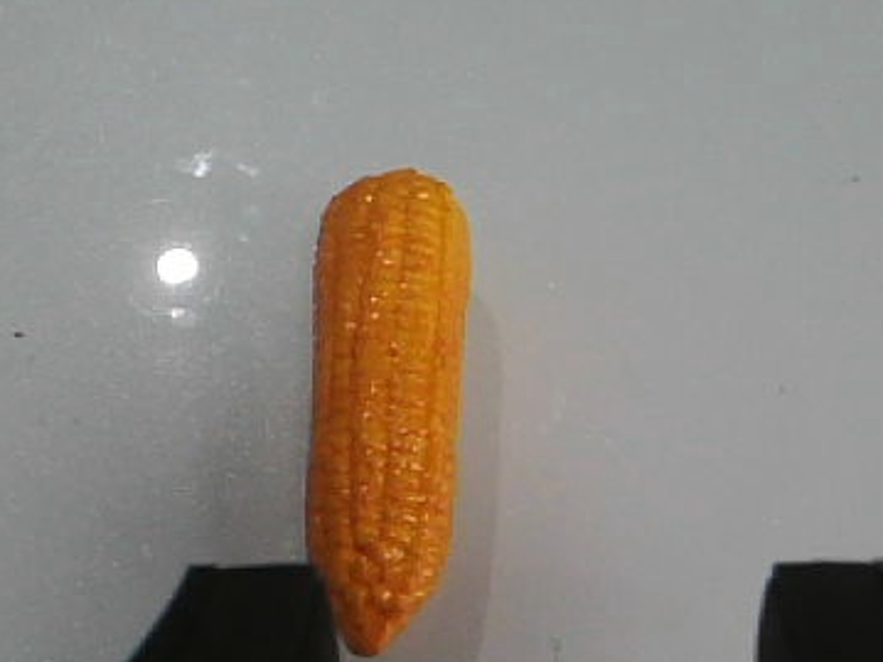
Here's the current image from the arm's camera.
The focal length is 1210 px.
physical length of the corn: 5 in.
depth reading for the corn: 13 in.
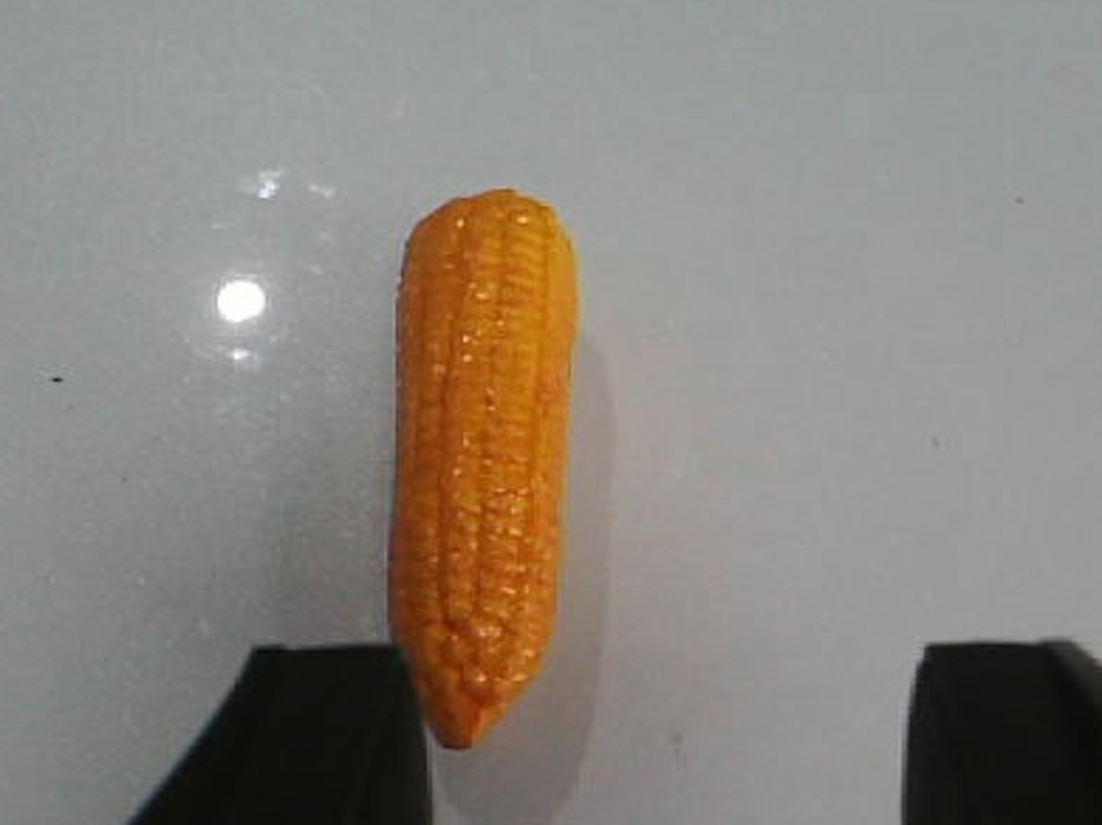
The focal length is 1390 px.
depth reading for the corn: 13 in.
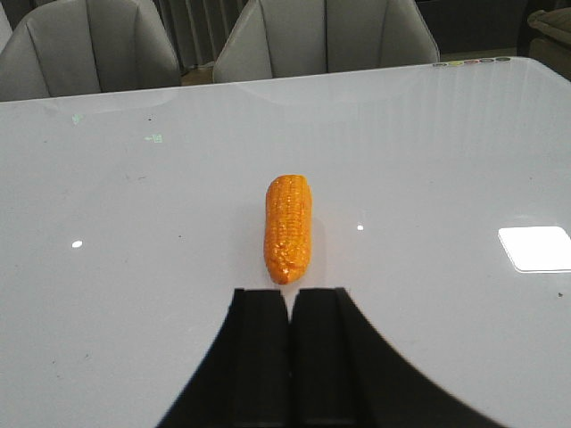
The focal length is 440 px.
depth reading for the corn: 16 in.
